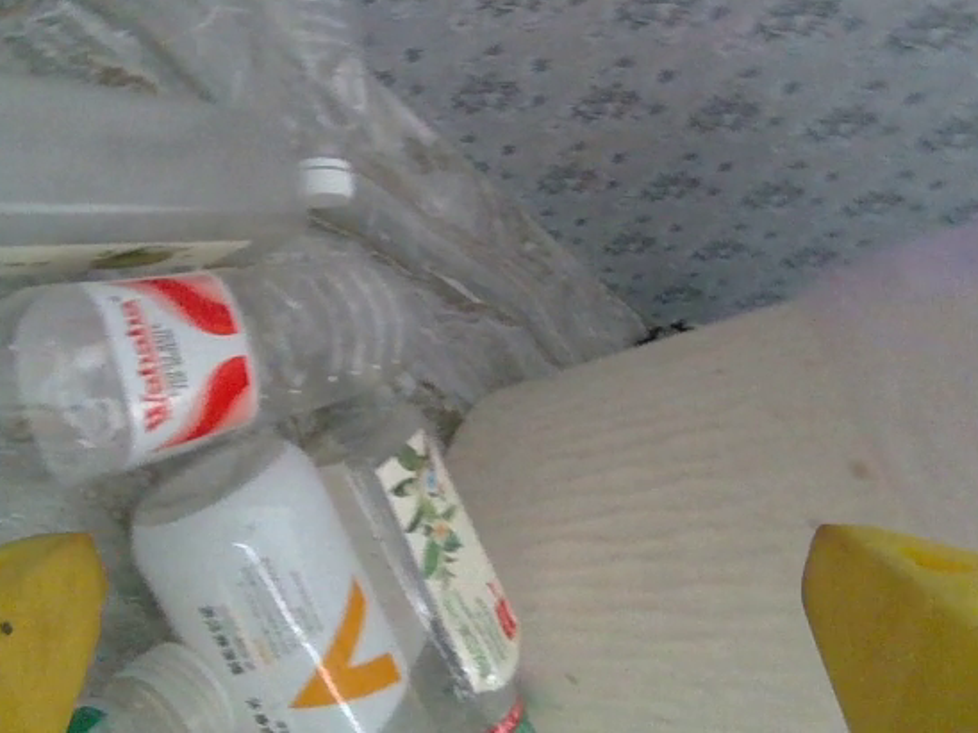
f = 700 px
Query: Does the right side of the frame lie nearer to the white bottle at (245,555) than the left side does? Return JSON.
Result: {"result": "no"}
Query: If y coordinates were measured upward from the bottom edge of the photo, which of the plastic bottle at (122,375) or the white bottle at (245,555) would have the larger y? Return JSON.
Result: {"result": "the plastic bottle"}
Query: Would the test x > width / 2 evaluate to true for the plastic bottle at (122,375)? Return JSON.
Result: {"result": "no"}
Query: Would swinging the camera right bring the white bottle at (245,555) closer to the middle of the image? Return JSON.
Result: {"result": "no"}
Query: If the plastic bottle at (122,375) slid a bit leftward in the camera's view, would the room between it and the gripper become smaller or larger? Return JSON.
Result: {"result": "larger"}
